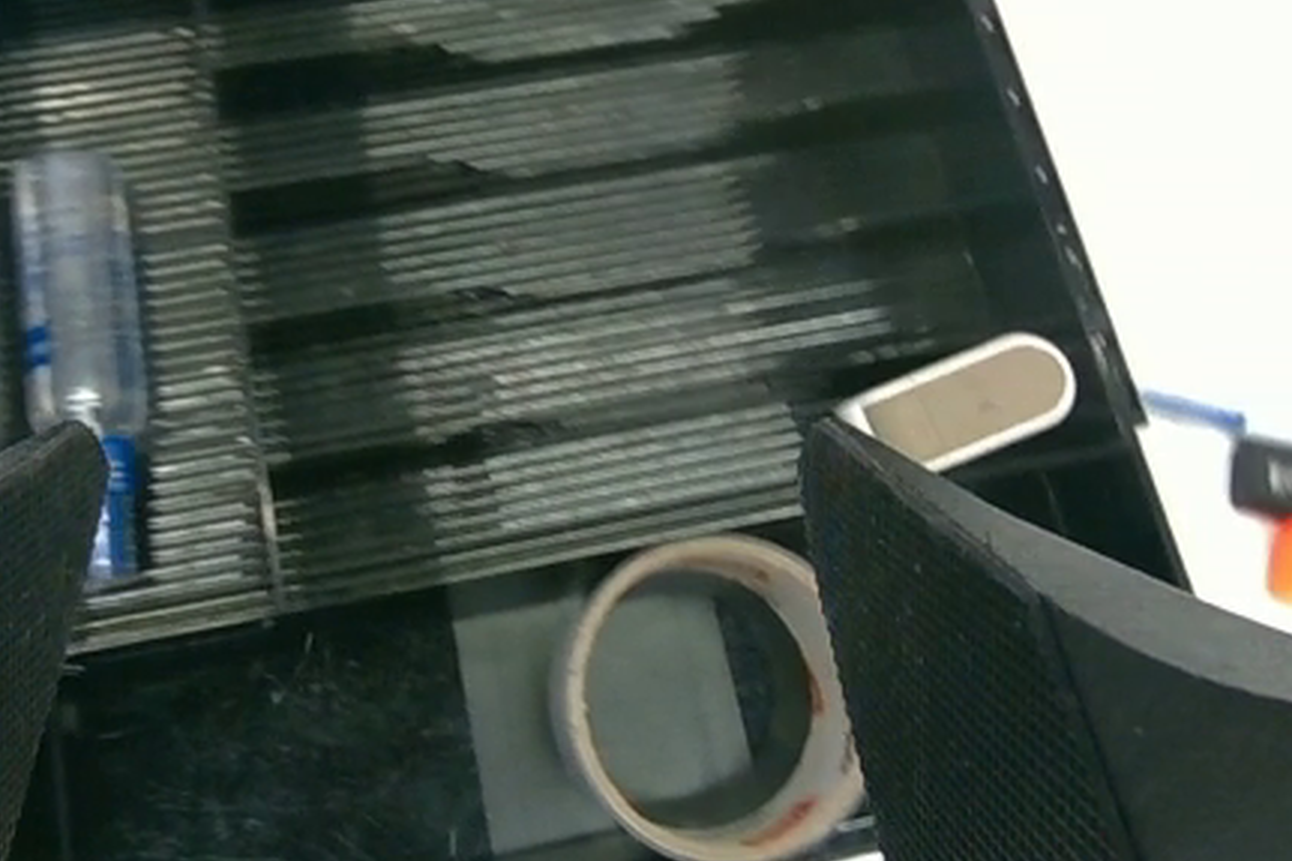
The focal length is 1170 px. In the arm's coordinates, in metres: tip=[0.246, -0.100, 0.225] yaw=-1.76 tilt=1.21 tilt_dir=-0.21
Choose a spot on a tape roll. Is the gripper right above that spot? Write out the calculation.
Tape roll: pixel (819, 796)
Where the gripper would land: (425, 648)
Gap right in the image ≈ 0.104 m
Gap up in the image ≈ -0.040 m
Image right, in the arm's axes = (cos(yaw), sin(yaw)) = (cos(-1.76), sin(-1.76)) = (-0.188, -0.982)
Image up, in the arm's axes = (-sin(yaw), cos(yaw)) = (0.982, -0.188)
Move = gap right × image right + gap up × image up = 0.104 × (-0.188, -0.982) + (-0.040) × (0.982, -0.188) = (-0.059, -0.095) m
New position = tip + move = (0.246, -0.100) + (-0.059, -0.095) = (0.187, -0.195) m
Length of the move = √((-0.059)² + (-0.095)²) = 0.112 m
Lined up (within 0.02 m)? 0.112 ≥ 0.02, so no
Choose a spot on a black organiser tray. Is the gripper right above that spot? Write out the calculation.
Black organiser tray: pixel (526, 34)
Where the gripper would land: (425, 648)
Gap right in the image ≈ 0.030 m
Gap up in the image ≈ 0.202 m
Image right, in the arm's axes = (cos(yaw), sin(yaw)) = (cos(-1.76), sin(-1.76)) = (-0.188, -0.982)
Image up, in the arm's axes = (-sin(yaw), cos(yaw)) = (0.982, -0.188)
Move = gap right × image right + gap up × image up = 0.030 × (-0.188, -0.982) + 0.202 × (0.982, -0.188) = (0.193, -0.067) m
New position = tip + move = (0.246, -0.100) + (0.193, -0.067) = (0.439, -0.167) m
Length of the move = √(0.193² + (-0.067)²) = 0.204 m
Lined up (within 0.02 m)? 0.204 ≥ 0.02, so no
